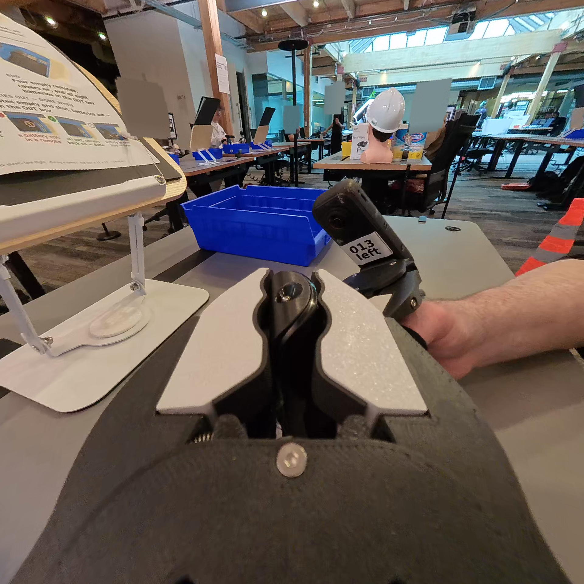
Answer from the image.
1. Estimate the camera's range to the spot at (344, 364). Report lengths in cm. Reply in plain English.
7.3 cm, roughly.
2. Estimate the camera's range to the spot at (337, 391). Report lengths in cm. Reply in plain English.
6.8 cm, roughly.
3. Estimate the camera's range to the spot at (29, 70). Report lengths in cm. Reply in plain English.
27.3 cm, roughly.
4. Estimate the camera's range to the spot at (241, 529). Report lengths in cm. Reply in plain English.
4.1 cm, roughly.
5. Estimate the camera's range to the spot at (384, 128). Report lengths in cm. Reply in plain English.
146.4 cm, roughly.
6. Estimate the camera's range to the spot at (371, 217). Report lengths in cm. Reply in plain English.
20.4 cm, roughly.
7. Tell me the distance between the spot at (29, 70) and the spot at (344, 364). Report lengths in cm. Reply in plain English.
I'd say 45.5 cm.
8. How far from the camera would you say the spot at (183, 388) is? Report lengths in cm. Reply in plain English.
Somewhere near 6.7 cm.
